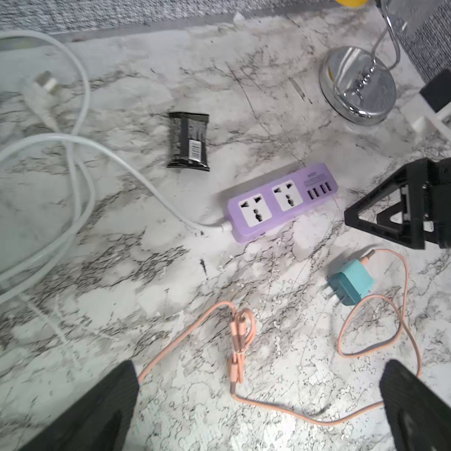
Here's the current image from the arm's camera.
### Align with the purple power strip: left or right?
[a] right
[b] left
a

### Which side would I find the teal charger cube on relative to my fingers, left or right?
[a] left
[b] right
b

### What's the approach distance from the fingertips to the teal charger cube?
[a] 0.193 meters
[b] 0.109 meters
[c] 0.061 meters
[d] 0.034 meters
a

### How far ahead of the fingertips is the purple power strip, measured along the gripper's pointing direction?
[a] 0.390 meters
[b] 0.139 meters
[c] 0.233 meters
c

